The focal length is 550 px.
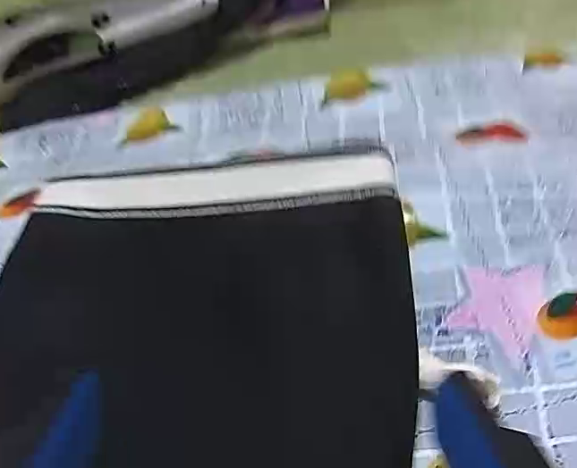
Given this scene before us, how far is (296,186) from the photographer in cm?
40.6

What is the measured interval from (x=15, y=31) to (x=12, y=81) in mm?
87

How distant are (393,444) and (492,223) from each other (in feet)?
0.76

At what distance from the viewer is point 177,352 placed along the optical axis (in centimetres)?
33.5

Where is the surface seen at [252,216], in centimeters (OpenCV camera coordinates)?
(-2.6, -1.2, 39.7)

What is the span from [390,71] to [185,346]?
439mm

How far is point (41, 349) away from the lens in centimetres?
35.6

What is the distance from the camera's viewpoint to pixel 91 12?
2.216 ft

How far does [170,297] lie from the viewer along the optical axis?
366 mm

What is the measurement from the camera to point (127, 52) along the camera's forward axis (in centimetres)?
71.9

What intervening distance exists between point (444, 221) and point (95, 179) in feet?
1.00

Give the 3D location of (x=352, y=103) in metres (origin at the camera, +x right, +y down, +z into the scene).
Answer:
(0.072, -0.147, 0.609)

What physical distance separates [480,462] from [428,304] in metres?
0.32

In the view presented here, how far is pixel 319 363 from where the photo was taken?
31.4 cm

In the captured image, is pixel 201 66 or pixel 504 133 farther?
pixel 201 66

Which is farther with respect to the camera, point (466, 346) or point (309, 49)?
point (309, 49)

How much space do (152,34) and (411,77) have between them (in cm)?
35.9

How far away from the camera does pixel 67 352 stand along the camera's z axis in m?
0.35

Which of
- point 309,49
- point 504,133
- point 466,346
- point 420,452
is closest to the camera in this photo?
point 420,452

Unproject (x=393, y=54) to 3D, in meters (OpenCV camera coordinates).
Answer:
(0.143, -0.242, 0.712)

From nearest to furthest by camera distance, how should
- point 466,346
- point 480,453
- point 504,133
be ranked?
point 480,453
point 466,346
point 504,133

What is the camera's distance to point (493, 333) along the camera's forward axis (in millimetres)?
362

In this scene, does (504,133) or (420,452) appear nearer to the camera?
(420,452)
